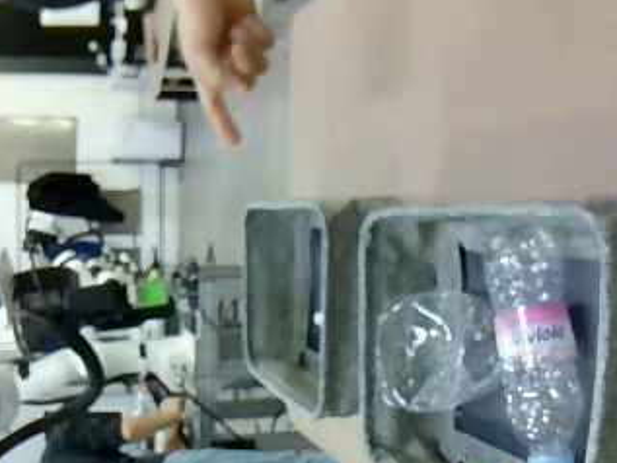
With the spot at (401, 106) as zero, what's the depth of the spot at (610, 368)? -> -373 millimetres
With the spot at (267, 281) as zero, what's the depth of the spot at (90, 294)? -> -262 millimetres
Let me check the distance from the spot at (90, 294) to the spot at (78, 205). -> 4731 millimetres
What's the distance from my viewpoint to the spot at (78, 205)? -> 5170 millimetres
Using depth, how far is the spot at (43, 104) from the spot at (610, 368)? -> 5888 millimetres
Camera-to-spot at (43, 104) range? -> 5619 millimetres
